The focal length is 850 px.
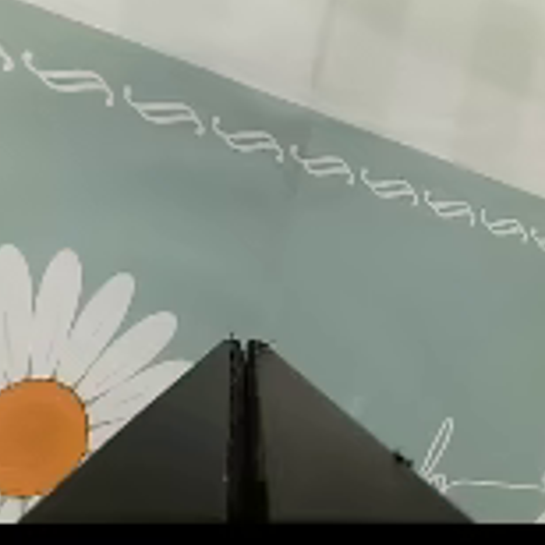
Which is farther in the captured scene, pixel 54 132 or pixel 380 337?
pixel 380 337

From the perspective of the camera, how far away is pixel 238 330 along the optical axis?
305 mm

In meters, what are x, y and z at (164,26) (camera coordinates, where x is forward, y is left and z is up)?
(0.278, 0.036, 0.081)

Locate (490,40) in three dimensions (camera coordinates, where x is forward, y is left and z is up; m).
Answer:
(0.365, -0.094, 0.100)

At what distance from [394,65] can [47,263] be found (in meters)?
0.160

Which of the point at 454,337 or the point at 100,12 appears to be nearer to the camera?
the point at 100,12

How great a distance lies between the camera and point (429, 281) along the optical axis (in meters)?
0.356

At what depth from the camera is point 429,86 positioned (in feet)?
1.139

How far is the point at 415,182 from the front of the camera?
34.7 cm

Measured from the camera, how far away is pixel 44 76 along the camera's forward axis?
0.256m

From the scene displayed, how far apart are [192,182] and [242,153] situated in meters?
0.022

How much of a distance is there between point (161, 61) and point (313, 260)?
9.3 centimetres

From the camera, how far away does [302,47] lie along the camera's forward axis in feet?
1.016

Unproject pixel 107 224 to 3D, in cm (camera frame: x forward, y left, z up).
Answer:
(27.3, 5.3, 1.5)

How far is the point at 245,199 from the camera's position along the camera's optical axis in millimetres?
302

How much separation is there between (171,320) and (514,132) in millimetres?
185

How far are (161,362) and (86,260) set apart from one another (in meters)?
0.045

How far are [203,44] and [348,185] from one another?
0.080 metres

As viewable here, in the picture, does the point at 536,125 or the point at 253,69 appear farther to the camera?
the point at 536,125

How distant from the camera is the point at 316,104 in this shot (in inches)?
12.43

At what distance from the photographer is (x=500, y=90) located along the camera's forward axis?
1.217ft
